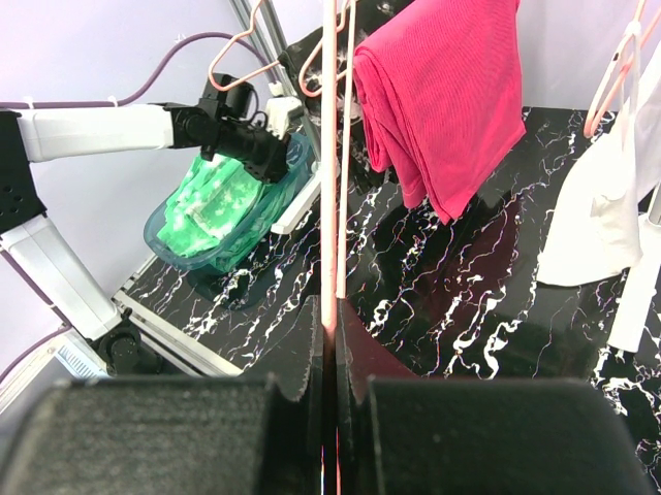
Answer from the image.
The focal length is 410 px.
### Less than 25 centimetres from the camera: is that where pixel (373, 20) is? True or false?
false

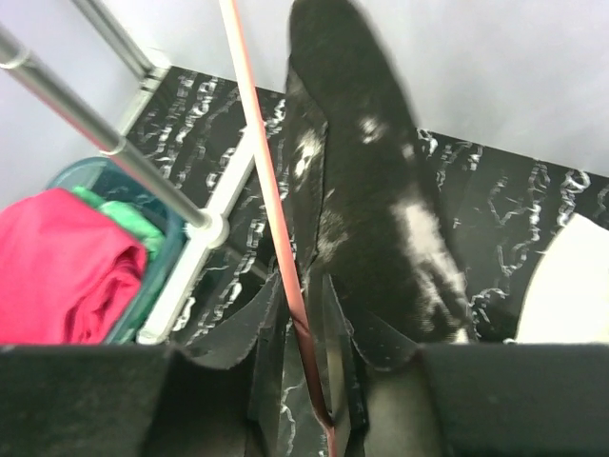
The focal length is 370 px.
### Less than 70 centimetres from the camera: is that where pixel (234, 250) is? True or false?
true

